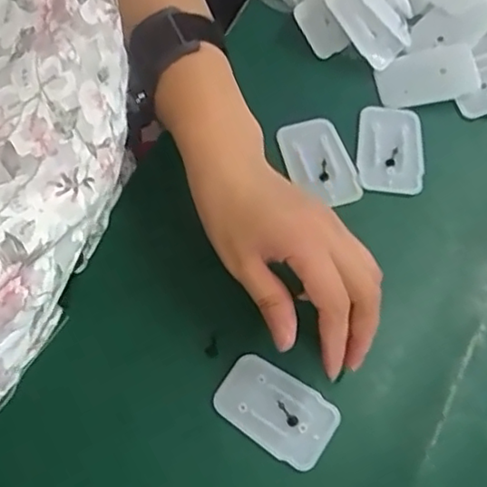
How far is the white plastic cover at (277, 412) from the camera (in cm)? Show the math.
Opposite edges: (225, 377), (327, 445)
Physical size ~ 7.4 cm
Apparent size = sqrt((327 - 225)**2 + (445 - 377)**2) = 123 px
Focal length ~ 610 px
Distance = focal length * physical size / apparent size = 610 * 7.4 / 123 = 36.7 cm
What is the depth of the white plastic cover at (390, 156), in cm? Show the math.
Opposite edges: (390, 108), (390, 193)
Physical size ~ 6.2 cm
Apparent size = 193 - 108 = 85 px
Distance = focal length * physical size / apparent size = 610 * 6.2 / 85 = 44.5 cm
